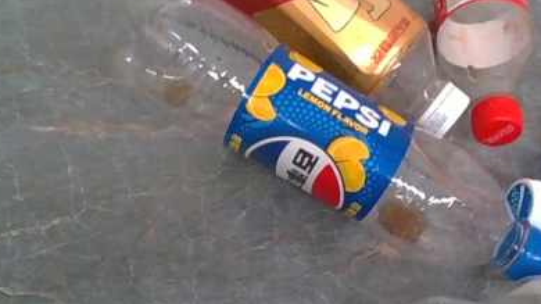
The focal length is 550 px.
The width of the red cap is 3 centimeters.
